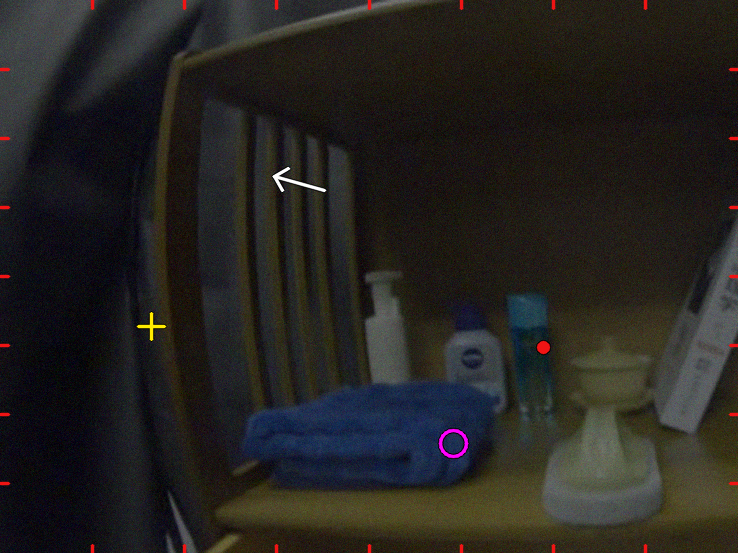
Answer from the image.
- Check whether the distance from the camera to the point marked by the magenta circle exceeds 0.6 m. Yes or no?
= No
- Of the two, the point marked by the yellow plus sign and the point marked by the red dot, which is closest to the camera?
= point marked by the red dot
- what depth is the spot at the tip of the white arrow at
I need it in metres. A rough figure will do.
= 0.57
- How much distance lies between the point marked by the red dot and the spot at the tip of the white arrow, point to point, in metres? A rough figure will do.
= 0.34
